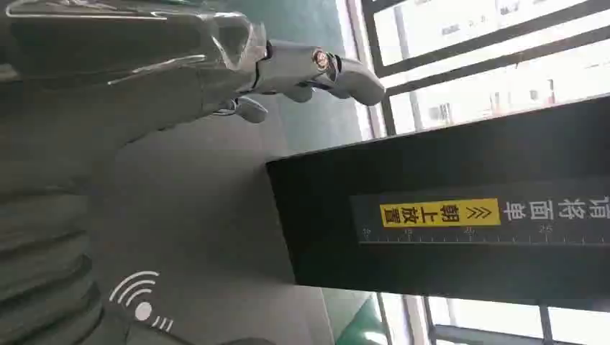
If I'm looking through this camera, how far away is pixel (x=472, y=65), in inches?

39.2 in.

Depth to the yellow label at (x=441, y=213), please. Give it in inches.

7.9 in.

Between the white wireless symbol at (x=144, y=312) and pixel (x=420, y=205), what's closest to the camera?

The white wireless symbol at (x=144, y=312).

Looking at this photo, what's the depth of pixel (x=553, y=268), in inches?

6.9 in.

